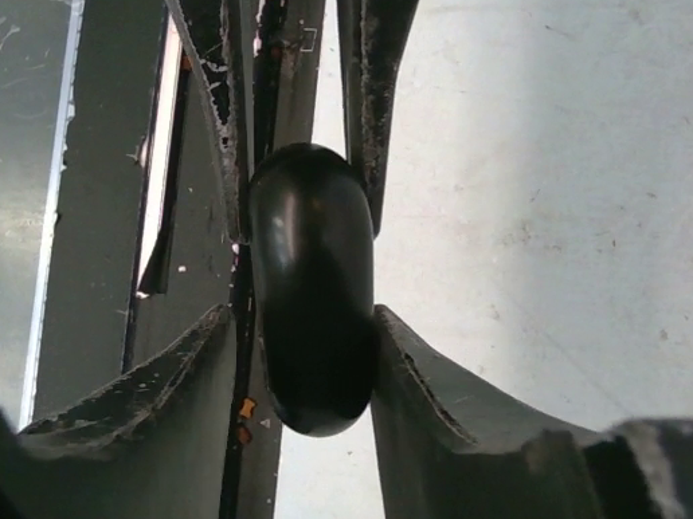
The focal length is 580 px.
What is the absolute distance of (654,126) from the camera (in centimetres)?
26.3

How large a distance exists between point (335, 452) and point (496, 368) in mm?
88

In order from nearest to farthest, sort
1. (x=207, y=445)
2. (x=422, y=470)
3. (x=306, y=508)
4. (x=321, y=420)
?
(x=422, y=470), (x=207, y=445), (x=321, y=420), (x=306, y=508)

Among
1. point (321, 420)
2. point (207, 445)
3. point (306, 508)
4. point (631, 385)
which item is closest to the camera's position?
point (207, 445)

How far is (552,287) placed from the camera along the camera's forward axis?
269mm

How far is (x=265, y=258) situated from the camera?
11.9cm

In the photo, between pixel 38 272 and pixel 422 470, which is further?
pixel 38 272

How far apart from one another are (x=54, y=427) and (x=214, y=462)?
0.04m

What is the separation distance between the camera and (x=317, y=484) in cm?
28.7

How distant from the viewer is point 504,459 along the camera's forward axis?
4.5 centimetres

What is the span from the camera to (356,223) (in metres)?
0.12

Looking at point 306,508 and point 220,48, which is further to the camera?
point 306,508

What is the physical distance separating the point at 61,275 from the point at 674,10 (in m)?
0.34

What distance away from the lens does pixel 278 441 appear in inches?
11.74

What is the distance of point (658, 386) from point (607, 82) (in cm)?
13.6

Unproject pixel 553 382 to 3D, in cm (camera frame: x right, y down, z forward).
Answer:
(9.2, 5.5, 26.6)

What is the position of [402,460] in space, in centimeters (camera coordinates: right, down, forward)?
(0.8, 3.1, 8.9)

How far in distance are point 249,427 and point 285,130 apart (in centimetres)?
15.8

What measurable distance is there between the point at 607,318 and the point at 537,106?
101 mm

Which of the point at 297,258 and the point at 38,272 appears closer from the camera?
the point at 297,258

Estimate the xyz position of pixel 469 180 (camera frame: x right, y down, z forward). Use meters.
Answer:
(0.058, -0.038, 0.280)

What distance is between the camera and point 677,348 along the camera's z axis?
25.6cm

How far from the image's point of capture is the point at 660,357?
257 mm
